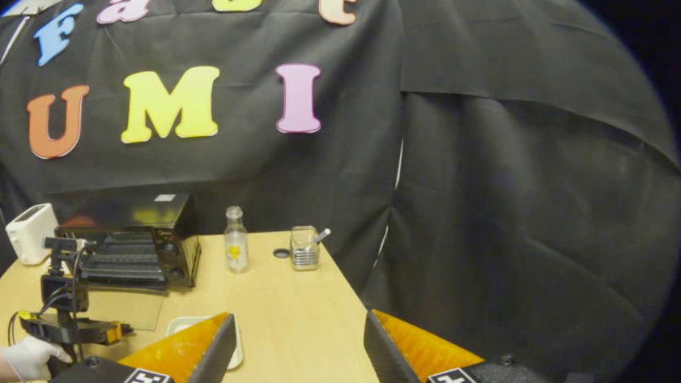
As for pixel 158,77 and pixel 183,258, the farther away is pixel 158,77.
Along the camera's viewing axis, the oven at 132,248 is 52.9 centimetres out.
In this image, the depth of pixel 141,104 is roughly 64.4 centimetres.
